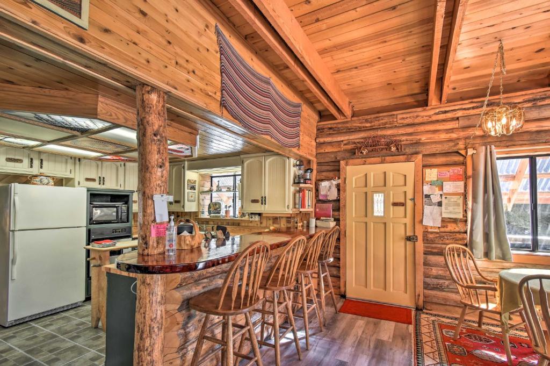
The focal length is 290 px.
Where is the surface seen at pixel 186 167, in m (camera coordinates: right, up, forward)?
(-1.66, 0.29, 5.39)

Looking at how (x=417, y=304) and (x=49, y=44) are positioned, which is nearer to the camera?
(x=49, y=44)

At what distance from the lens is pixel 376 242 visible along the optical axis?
408 cm

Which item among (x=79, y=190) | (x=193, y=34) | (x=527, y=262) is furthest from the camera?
(x=79, y=190)

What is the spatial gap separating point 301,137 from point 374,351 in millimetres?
2681

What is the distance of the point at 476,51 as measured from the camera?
9.88 feet

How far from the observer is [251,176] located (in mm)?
4602

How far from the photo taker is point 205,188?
5746 millimetres

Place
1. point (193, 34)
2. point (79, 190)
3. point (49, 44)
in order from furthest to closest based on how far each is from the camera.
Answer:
point (79, 190) > point (193, 34) > point (49, 44)

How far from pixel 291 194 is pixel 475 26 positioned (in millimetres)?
2801

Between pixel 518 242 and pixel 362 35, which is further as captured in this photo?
pixel 518 242

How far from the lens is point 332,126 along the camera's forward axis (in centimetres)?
452

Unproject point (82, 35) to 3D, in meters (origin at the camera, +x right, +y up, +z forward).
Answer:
(-0.91, 0.69, 1.35)

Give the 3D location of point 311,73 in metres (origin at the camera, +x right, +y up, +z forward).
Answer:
(0.37, 1.12, 2.92)

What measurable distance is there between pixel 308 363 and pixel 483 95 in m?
3.79

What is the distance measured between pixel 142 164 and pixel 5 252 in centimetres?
293

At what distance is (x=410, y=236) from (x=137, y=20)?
3.81 m

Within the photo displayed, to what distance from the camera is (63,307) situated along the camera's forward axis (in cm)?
373

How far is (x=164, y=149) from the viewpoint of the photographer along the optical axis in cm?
188

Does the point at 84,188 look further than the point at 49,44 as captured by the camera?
Yes

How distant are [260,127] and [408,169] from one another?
2261mm

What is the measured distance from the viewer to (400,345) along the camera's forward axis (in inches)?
110

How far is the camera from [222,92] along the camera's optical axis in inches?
91.7
